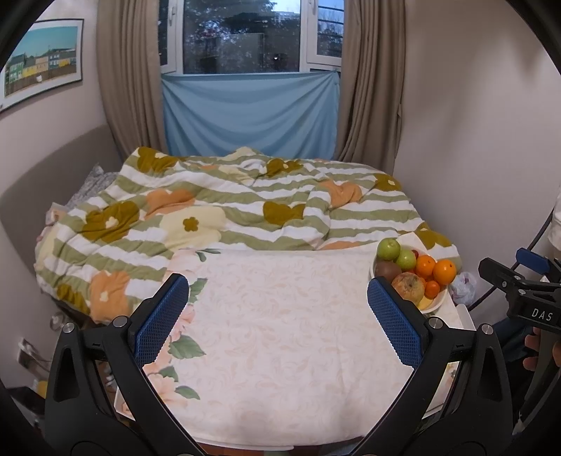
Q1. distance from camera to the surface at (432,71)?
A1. 77.6 centimeters

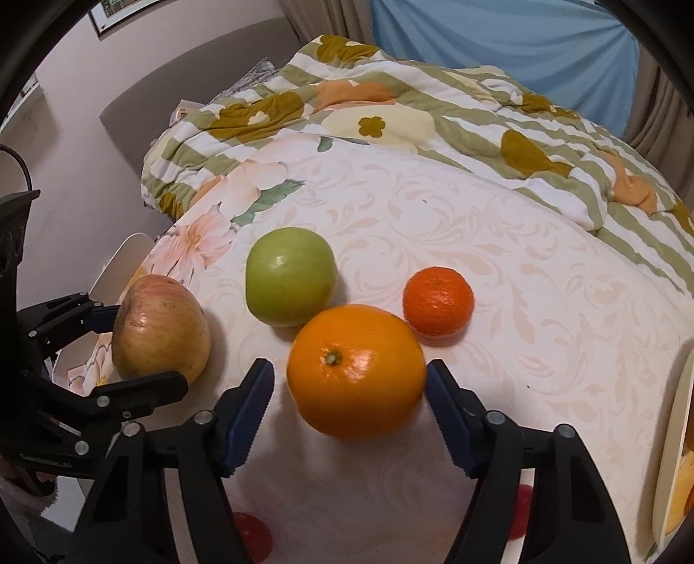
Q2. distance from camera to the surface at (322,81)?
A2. 69.2 centimeters

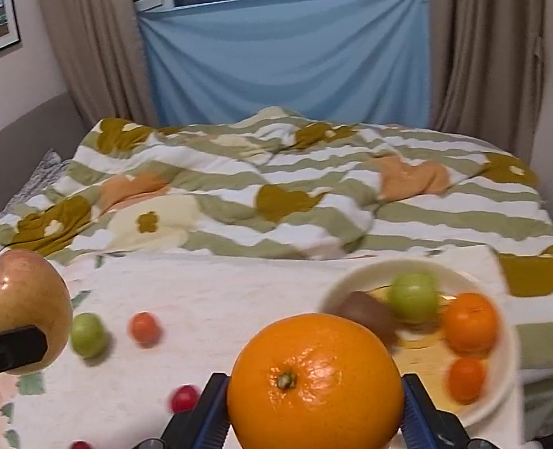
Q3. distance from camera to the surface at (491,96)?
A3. 112.3 centimeters

